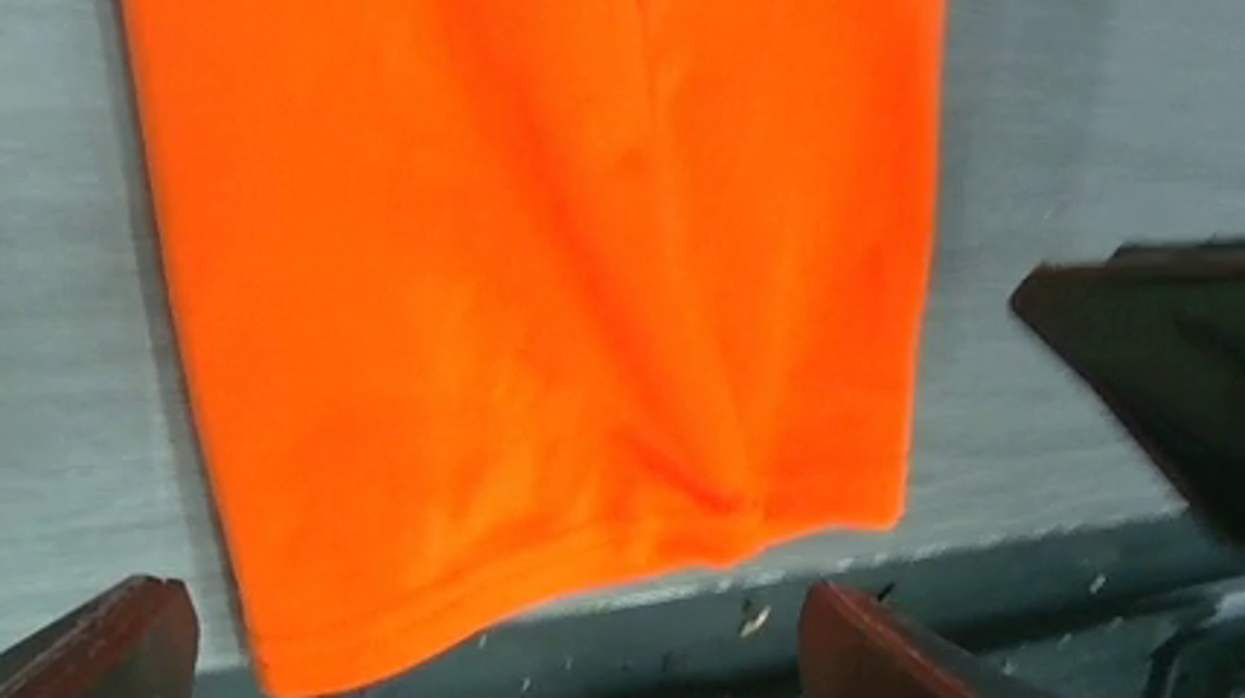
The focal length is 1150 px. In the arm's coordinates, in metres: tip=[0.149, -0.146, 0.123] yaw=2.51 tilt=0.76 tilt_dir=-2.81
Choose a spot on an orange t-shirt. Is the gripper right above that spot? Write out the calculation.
Orange t-shirt: pixel (533, 65)
Where the gripper would land: (260, 438)
Gap right in the image: about 0.058 m
Gap up in the image: about 0.075 m
Image right, in the arm's axes = (cos(yaw), sin(yaw)) = (cos(2.51), sin(2.51)) = (-0.807, 0.590)
Image up, in the arm's axes = (-sin(yaw), cos(yaw)) = (-0.590, -0.807)
Move = gap right * image right + gap up * image up = 0.058 * (-0.807, 0.590) + 0.075 * (-0.590, -0.807) = (-0.091, -0.026) m
Goal = tip + move = (0.149, -0.146) + (-0.091, -0.026) = (0.058, -0.172) m
Distance to move = sqrt((-0.091)^2 + (-0.026)^2) = 0.095 m
Lined up (within 0.02 m)? 0.095 >= 0.02, so no
